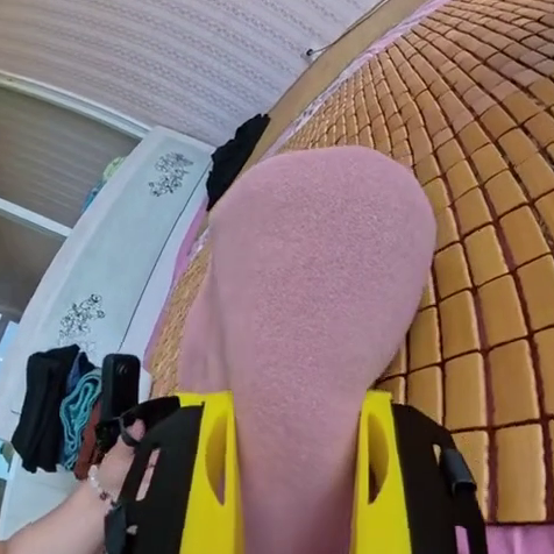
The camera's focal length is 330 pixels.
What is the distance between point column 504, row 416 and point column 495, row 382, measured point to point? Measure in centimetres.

That's roughly 1.8 centimetres.

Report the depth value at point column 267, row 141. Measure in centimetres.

Roughly 127.1 centimetres from the viewpoint.

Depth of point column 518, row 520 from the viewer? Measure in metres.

It's 0.081 metres away.

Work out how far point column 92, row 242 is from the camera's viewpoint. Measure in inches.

I'd estimate 57.3 inches.

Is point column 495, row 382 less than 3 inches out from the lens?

no

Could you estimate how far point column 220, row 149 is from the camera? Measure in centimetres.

178.6 centimetres or so.

